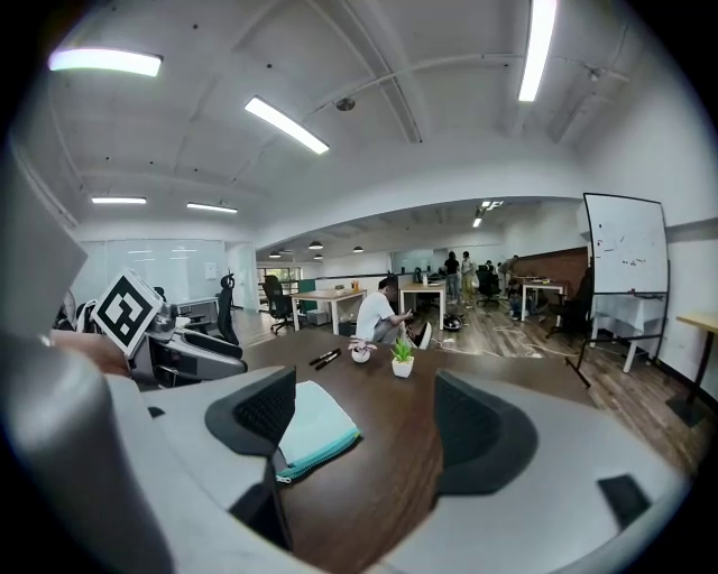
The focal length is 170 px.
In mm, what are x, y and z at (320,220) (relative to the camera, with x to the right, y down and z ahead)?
(-966, -1511, 3533)

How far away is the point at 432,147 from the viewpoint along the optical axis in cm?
228.8

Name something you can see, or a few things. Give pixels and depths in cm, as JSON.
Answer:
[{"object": "pouch", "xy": [313, 432], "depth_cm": 25.6}]

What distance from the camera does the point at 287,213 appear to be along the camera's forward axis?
157.93 inches

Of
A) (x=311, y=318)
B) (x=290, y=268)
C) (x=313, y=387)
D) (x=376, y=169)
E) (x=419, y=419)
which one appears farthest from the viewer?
(x=290, y=268)

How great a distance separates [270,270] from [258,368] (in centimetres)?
575.7

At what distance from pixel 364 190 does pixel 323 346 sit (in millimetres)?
3126

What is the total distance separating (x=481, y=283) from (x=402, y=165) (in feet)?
12.31

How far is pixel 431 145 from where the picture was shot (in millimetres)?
2286

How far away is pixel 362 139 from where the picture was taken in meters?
2.53

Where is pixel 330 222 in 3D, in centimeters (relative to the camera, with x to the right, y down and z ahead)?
(-70.9, -139.7, 340.9)

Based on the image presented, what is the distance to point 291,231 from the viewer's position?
400.8 cm

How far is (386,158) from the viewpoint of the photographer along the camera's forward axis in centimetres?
268.6

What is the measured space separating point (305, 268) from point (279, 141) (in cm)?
391.6

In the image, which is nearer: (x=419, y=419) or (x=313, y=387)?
(x=419, y=419)

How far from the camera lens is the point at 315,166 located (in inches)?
130.27

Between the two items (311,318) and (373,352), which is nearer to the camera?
(373,352)

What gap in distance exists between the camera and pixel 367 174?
289.8cm
